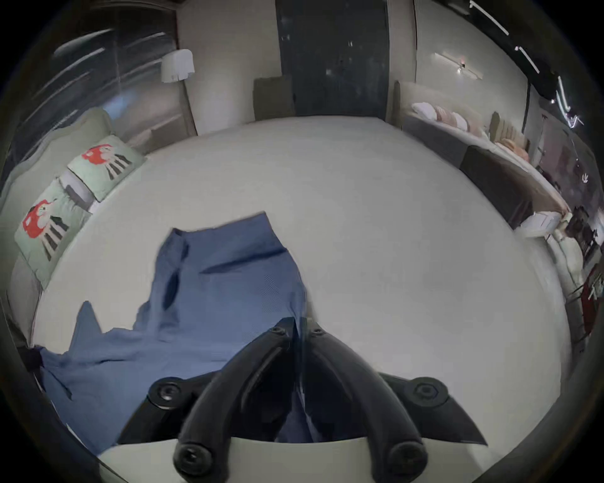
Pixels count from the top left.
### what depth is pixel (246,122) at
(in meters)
2.023

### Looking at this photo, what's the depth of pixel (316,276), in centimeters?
18.8

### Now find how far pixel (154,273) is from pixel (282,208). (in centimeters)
21.3

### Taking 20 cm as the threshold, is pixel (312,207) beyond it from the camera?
yes

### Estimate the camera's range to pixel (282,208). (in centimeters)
26.9

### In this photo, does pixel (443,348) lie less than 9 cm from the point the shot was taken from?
no

